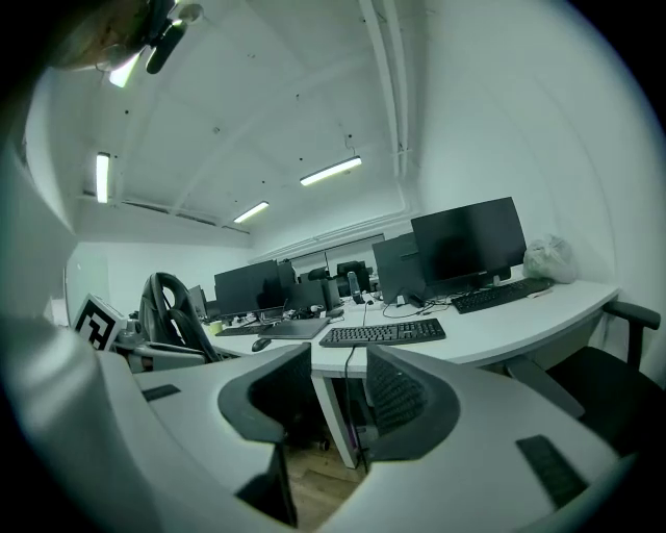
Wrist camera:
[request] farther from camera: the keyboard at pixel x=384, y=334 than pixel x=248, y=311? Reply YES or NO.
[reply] NO
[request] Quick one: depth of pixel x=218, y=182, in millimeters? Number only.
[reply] 2727
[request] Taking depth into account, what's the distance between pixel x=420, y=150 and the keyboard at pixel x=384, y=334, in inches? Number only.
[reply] 121.9
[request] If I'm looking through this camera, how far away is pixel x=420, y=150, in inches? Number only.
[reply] 85.4
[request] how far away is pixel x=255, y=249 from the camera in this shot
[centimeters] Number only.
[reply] 470.1
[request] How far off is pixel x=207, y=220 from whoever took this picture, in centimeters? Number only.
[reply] 362.6
